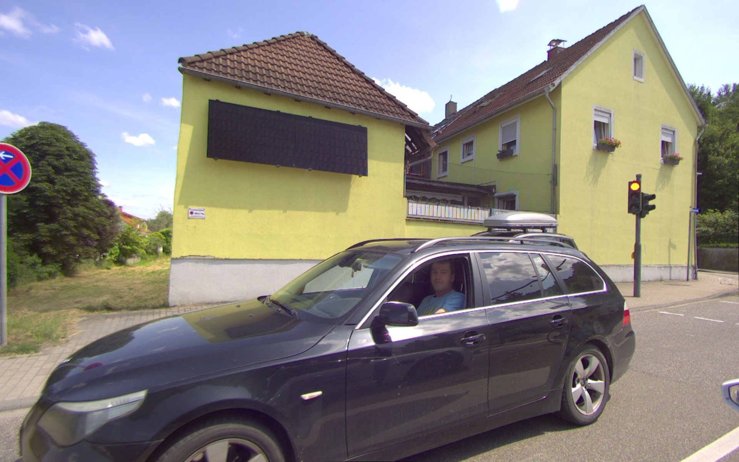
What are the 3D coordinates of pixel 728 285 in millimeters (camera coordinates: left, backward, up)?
(-11649, -12415, -1621)

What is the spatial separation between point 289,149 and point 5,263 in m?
22.3

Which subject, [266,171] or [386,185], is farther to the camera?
[386,185]

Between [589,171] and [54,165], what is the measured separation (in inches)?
1451

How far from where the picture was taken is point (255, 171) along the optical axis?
26.0 ft

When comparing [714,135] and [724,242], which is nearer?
[724,242]

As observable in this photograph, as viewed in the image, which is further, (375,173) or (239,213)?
(375,173)

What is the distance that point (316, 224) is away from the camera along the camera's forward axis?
28.0ft

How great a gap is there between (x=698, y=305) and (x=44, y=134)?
132 ft

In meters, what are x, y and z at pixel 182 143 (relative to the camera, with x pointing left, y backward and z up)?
(3.68, -7.34, 1.68)

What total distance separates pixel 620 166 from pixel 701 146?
97.6 feet

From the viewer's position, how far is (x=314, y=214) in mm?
8512

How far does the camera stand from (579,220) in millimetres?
12597

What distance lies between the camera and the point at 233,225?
777cm

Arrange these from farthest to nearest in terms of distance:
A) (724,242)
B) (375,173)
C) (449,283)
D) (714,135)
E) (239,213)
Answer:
(714,135)
(724,242)
(375,173)
(239,213)
(449,283)

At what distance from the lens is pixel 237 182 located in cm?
778

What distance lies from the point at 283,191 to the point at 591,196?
34.3ft

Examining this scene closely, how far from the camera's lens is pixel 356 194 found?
8.99 m

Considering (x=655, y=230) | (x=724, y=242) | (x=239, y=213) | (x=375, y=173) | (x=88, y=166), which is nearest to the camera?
(x=239, y=213)

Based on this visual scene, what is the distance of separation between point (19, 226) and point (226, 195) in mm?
34135

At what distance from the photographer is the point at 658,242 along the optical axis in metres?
14.7

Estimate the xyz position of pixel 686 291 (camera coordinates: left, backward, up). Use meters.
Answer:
(-9.33, -11.26, -1.64)

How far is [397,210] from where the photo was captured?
9453 millimetres
